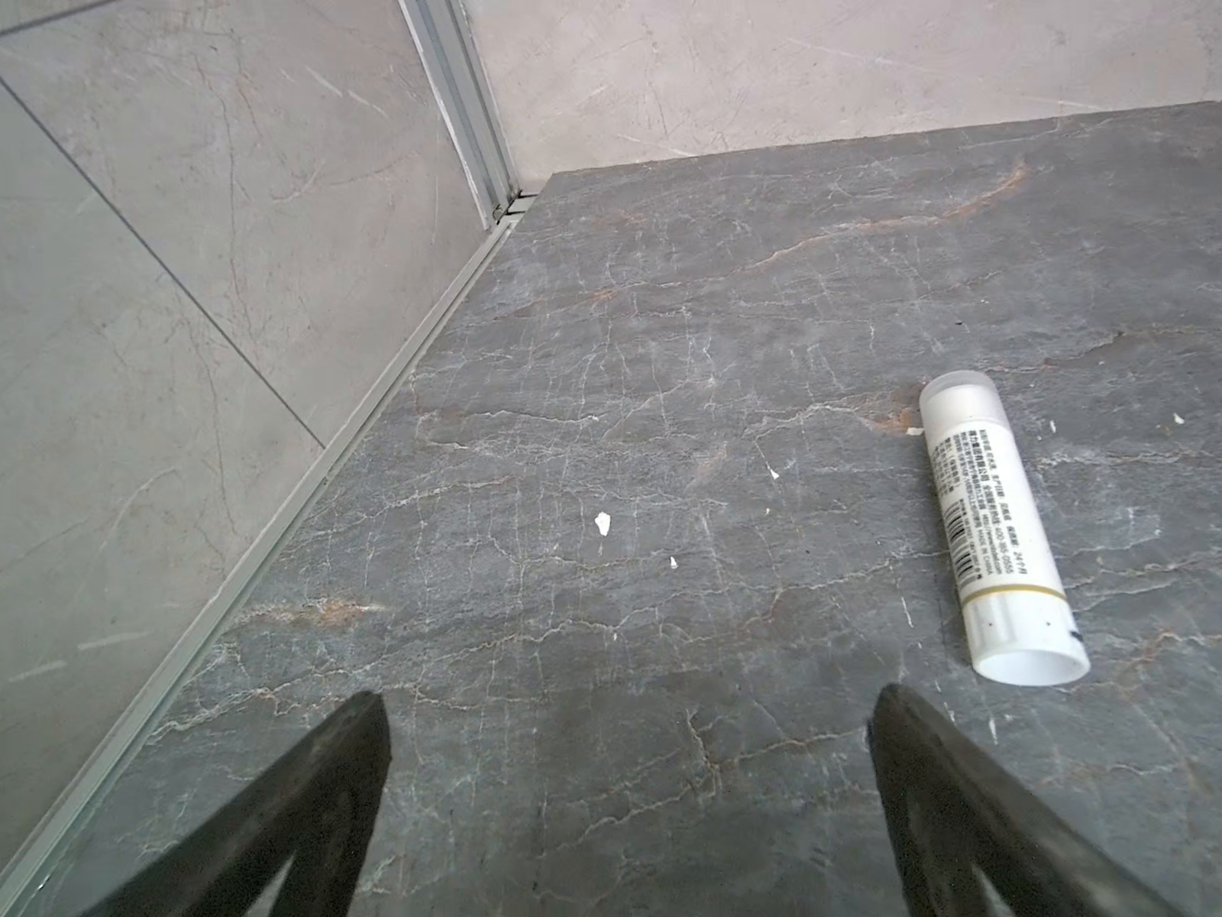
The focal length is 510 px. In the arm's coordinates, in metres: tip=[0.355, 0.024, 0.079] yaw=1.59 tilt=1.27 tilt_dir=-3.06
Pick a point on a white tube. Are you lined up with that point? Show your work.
White tube: pixel (995, 532)
Where the gripper would land if lowered vertically: (673, 818)
Offset right in the picture ≈ 0.102 m
Offset up in the picture ≈ 0.056 m
Picture right, in the arm's axes = (cos(yaw), sin(yaw)) = (cos(1.59), sin(1.59)) = (-0.019, 1.000)
Picture up, in the arm's axes = (-sin(yaw), cos(yaw)) = (-1.000, -0.019)
Move = offset right × picture right + offset up × picture up = 0.102 × (-0.019, 1.000) + 0.056 × (-1.000, -0.019) = (-0.058, 0.101) m
Goal = tip + move = (0.355, 0.024) + (-0.058, 0.101) = (0.297, 0.125) m
Length of the move = √((-0.058)² + 0.101²) = 0.116 m
Lined up (within 0.02 m)? 0.116 ≥ 0.02, so no
